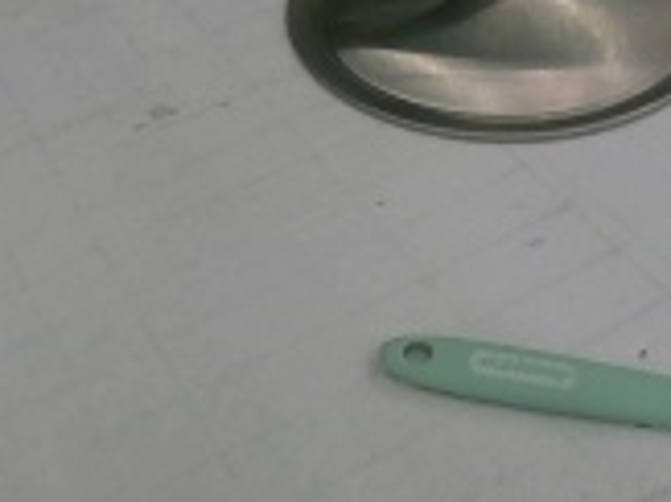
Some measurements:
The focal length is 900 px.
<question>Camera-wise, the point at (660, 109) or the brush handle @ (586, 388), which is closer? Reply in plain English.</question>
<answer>Looking at the point at (660, 109) and the brush handle @ (586, 388), what sits nearer the lens is the brush handle @ (586, 388).</answer>
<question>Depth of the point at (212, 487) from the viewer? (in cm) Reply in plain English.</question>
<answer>The camera sees the point at (212, 487) at a depth of 20.2 cm.</answer>
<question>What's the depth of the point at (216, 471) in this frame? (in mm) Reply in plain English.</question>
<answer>The camera is separated from the point at (216, 471) by 205 mm.</answer>
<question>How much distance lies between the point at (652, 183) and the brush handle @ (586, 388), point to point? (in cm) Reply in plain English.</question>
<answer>The Euclidean distance from the point at (652, 183) to the brush handle @ (586, 388) measures 8.0 cm.</answer>
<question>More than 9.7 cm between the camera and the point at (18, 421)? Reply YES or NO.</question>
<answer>YES</answer>
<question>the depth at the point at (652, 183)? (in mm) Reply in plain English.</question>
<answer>From where the picture was taken, the point at (652, 183) is about 262 mm away.</answer>
